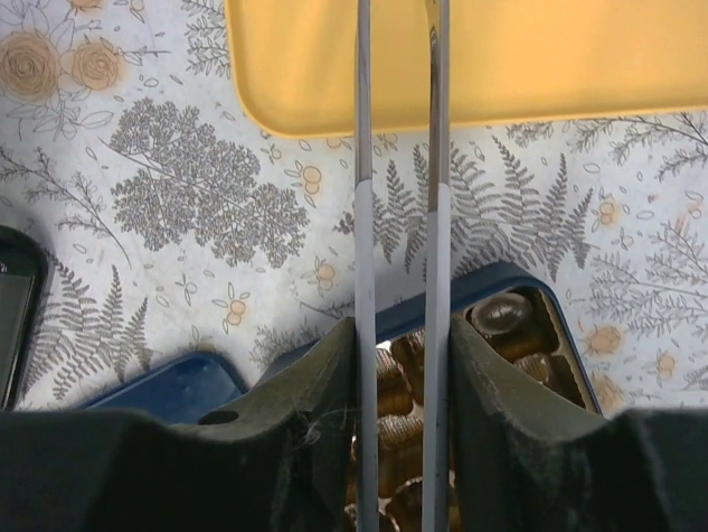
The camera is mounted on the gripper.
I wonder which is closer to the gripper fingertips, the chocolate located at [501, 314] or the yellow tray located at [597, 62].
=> The chocolate
